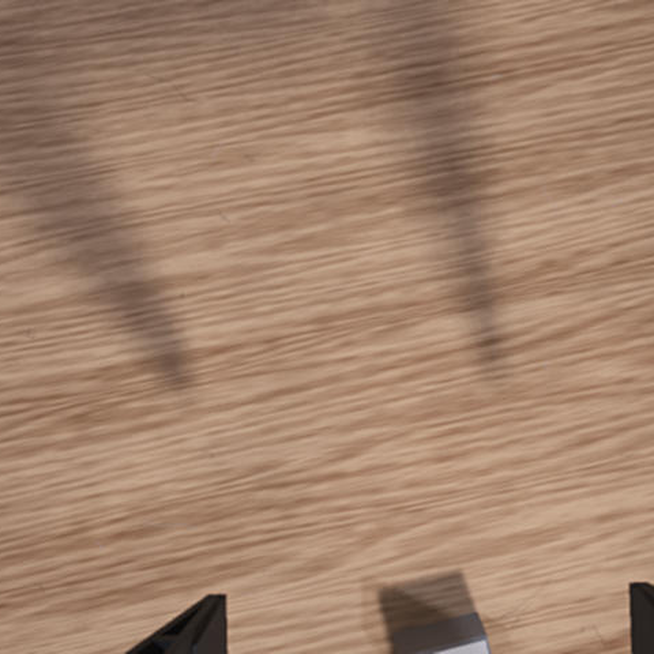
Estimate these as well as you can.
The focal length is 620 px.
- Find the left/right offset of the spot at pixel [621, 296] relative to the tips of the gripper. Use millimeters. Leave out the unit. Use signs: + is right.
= 72
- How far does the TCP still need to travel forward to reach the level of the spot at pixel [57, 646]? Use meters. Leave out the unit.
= 0.063
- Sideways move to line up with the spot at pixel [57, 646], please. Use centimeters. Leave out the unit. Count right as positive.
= -11.7
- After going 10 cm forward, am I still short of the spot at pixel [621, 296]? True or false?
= False
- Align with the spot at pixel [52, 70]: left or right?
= left
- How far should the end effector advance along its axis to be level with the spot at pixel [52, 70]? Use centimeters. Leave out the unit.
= 6.7
